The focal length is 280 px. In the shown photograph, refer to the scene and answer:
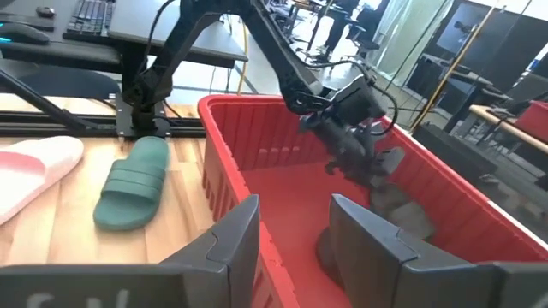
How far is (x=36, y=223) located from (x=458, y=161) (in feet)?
8.85

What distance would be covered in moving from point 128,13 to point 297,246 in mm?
1019

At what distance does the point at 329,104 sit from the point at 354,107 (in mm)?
43

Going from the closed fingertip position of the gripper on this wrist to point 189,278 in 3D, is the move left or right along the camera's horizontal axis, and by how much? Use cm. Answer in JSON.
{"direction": "left", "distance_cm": 2.1}

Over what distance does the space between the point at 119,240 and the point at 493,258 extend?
639mm

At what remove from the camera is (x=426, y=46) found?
3.21 metres

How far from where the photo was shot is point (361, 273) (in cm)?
7.8

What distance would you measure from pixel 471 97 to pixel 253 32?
3315 millimetres

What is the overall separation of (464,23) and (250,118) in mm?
3052

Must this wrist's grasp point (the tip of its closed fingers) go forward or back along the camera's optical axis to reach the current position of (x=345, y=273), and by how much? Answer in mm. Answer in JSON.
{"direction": "back", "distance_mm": 20}

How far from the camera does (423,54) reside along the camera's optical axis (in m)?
3.13

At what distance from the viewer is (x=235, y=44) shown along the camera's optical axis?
1.12 metres

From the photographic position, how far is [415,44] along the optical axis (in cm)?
477.0

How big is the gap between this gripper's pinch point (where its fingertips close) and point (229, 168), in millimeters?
314

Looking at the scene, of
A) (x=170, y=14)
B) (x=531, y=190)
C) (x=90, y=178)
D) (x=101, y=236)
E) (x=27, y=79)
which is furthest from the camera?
(x=531, y=190)

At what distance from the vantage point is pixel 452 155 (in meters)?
2.34

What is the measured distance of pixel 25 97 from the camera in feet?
1.84

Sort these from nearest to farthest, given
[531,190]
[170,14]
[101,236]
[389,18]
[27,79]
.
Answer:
1. [101,236]
2. [27,79]
3. [170,14]
4. [531,190]
5. [389,18]

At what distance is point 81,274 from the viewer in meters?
0.03

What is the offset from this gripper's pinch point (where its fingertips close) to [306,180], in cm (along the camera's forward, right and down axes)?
(63.2, 8.1, 4.5)

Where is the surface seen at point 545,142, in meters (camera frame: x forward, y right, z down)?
(2.247, 2.223, -0.112)

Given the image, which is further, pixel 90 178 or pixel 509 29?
pixel 509 29

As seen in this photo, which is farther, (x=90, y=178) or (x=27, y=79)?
(x=27, y=79)

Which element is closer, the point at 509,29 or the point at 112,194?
the point at 112,194

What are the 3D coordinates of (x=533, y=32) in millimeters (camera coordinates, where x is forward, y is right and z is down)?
(2558, 2408, -1139)

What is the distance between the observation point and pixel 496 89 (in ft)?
9.26

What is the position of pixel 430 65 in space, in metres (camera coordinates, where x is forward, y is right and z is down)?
(3.024, 1.727, -0.993)
